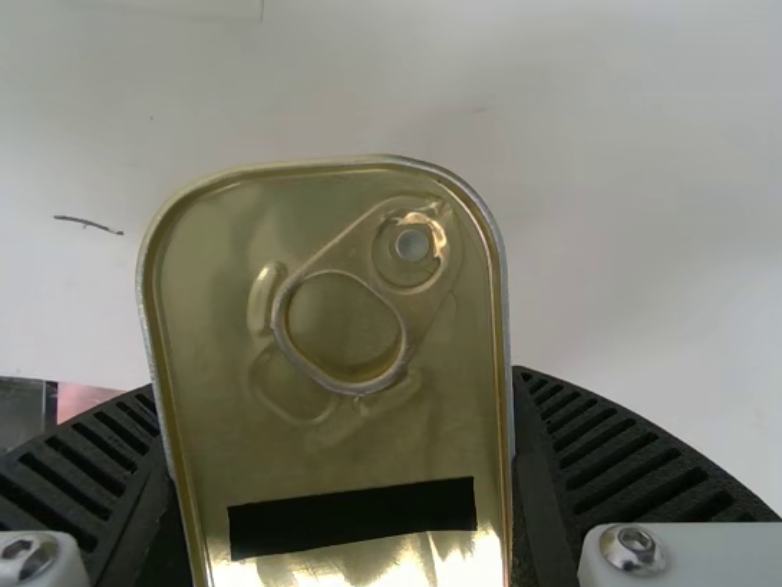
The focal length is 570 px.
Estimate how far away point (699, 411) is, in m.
0.203
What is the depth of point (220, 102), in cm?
18.4
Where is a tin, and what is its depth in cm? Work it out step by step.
Pixel: (330, 431)
Opposite edges: (164, 435), (511, 419)
Size in pixels = sqrt((511 - 164)^2 + (435 - 419)^2) = 347 px
Physical size: about 5.3 cm
Distance = focal length * physical size / size in pixels = 570 * 5.3 / 347 = 8.7 cm
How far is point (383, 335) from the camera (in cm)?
8.6
